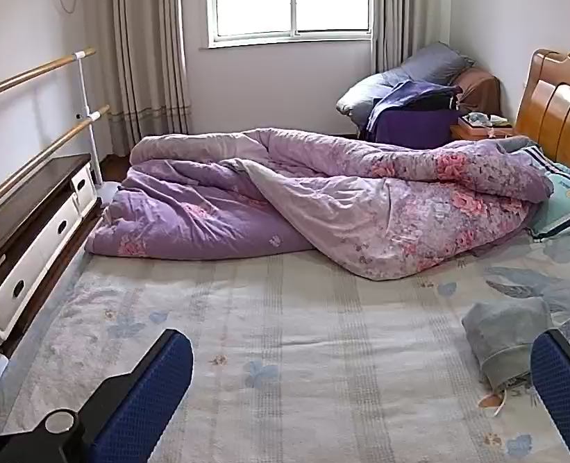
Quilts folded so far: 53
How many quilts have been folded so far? 53 quilts
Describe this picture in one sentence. A gripper reaches over a bed with a rumpled purple and pink floral quilt, in a bedroom with a curtained window and a wooden rail along the left wall.
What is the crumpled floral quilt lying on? The quilt is lying on the bed.
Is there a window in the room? Yes, there is a window in the far wall.
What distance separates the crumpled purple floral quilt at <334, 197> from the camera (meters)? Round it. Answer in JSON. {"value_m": 1.4}
